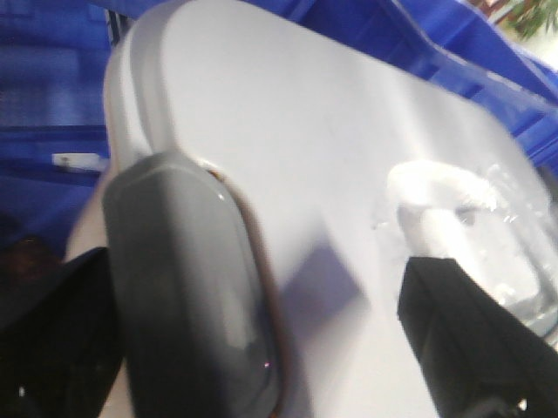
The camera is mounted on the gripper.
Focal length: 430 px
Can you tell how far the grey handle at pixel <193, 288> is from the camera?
3.7 inches from the camera.

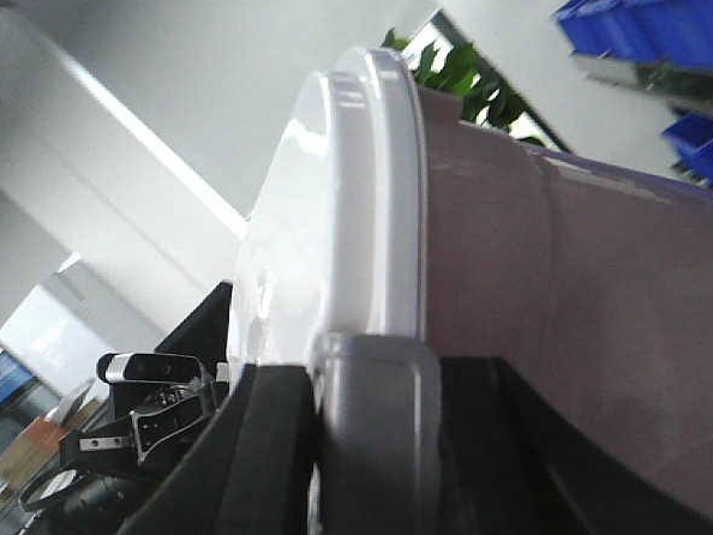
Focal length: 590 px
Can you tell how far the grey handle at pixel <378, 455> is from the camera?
3.7 inches from the camera.

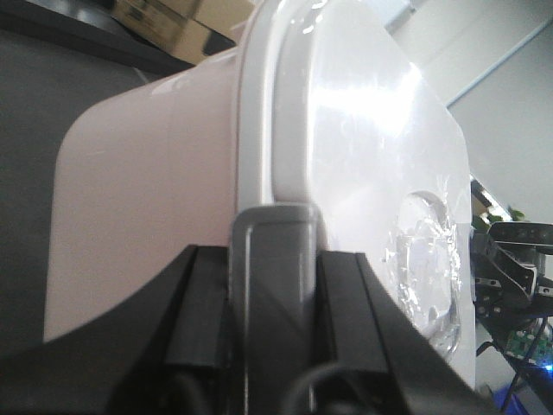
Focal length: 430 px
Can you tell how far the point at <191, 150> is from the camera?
5.3 inches from the camera.

